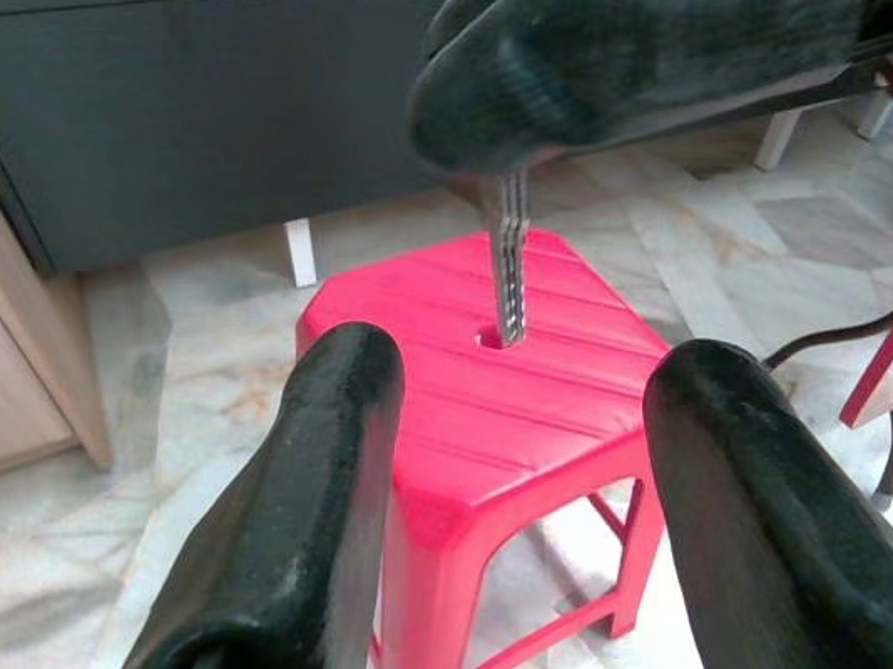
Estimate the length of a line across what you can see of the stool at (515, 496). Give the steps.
Actual size ≈ 43.6 cm
Opposite edges: (458, 240), (549, 645)
Size in pixels = √((549 − 458)² + (645 − 240)²) = 415 px
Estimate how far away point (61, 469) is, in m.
0.959
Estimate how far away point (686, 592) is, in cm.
8.7
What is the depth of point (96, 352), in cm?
110.4
